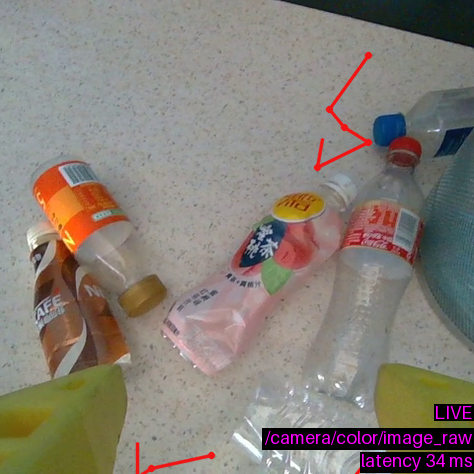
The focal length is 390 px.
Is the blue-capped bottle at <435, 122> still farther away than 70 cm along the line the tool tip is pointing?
No
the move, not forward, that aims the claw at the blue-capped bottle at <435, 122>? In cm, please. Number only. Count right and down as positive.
[17.7, -1.2]
